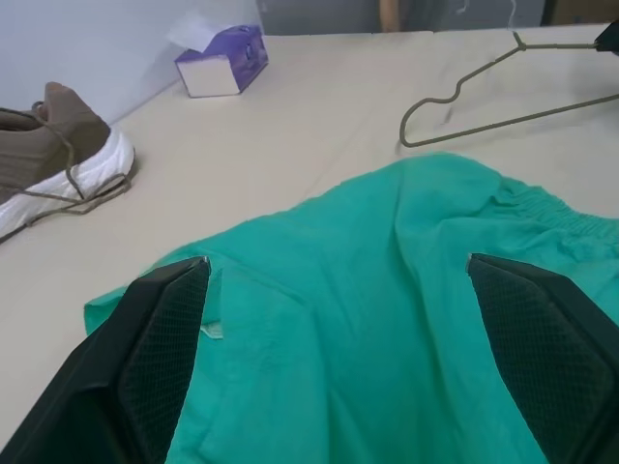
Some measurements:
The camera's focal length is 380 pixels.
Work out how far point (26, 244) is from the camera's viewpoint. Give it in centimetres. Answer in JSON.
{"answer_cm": 38.0}
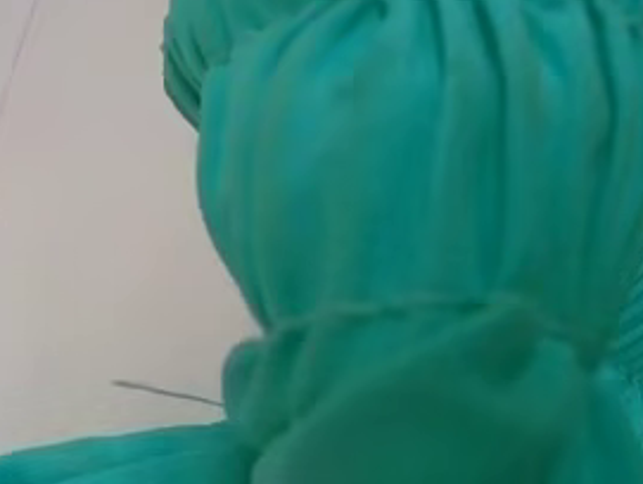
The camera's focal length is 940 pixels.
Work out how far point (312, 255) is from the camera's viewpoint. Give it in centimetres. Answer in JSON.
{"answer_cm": 6.3}
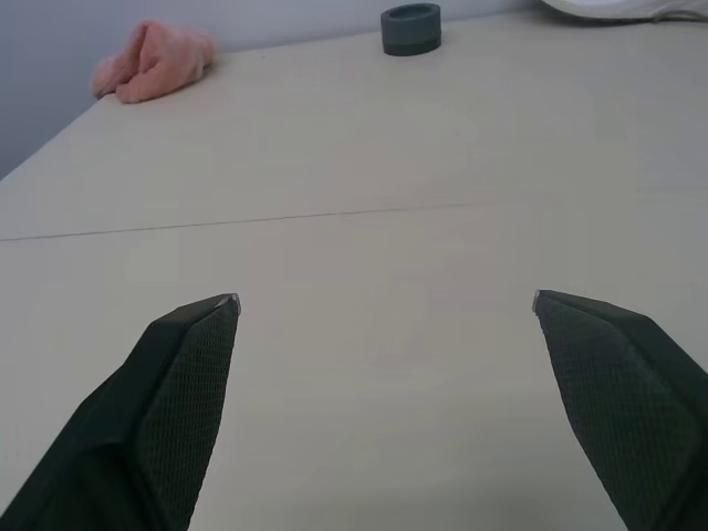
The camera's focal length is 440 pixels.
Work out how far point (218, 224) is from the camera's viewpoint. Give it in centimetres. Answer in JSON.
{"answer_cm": 27.1}
